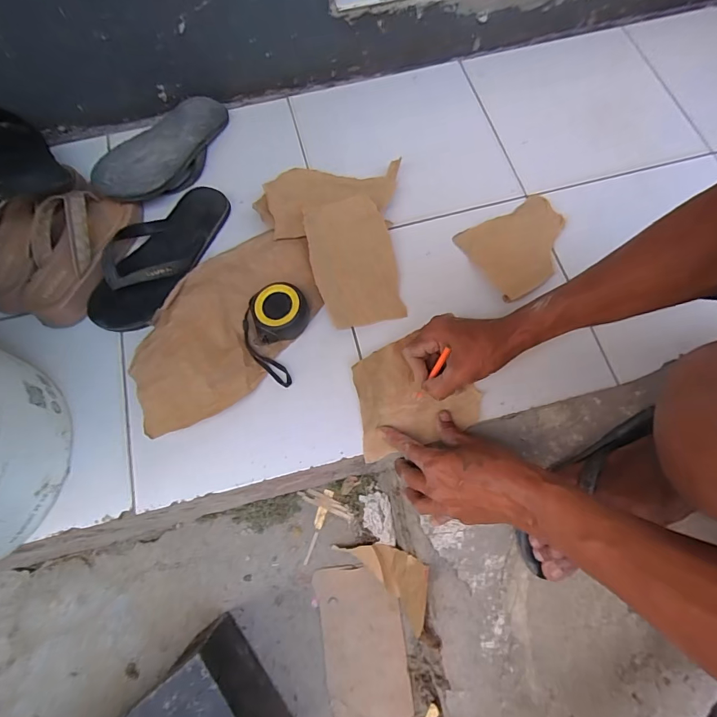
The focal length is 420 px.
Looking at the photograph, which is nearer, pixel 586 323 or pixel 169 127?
pixel 586 323

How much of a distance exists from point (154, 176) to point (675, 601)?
2.350ft

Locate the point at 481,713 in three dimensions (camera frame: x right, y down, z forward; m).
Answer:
(0.151, 0.437, 0.511)

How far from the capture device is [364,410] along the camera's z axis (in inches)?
20.11

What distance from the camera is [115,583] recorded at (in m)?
0.62

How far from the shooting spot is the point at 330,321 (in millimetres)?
546

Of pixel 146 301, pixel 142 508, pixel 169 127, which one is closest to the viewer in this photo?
pixel 142 508

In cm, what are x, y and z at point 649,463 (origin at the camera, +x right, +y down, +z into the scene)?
(32.1, 11.5, 45.8)

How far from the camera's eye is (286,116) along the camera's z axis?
27.16 inches

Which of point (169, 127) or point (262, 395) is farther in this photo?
point (169, 127)

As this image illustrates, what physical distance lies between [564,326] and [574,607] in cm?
35.6

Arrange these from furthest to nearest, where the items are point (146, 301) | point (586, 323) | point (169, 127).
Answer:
point (169, 127) → point (146, 301) → point (586, 323)

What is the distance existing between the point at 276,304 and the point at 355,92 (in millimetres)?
435

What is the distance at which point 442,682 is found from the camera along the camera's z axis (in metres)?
0.54

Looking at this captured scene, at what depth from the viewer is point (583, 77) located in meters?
0.71

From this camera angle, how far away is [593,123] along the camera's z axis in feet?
2.19

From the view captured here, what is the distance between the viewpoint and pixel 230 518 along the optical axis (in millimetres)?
641

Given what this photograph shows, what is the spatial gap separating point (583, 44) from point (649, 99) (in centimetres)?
15.7

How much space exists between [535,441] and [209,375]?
0.40m

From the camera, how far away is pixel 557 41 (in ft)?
2.38

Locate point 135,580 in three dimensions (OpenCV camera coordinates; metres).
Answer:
(-0.335, 0.335, 0.625)

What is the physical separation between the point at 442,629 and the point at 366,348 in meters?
0.37
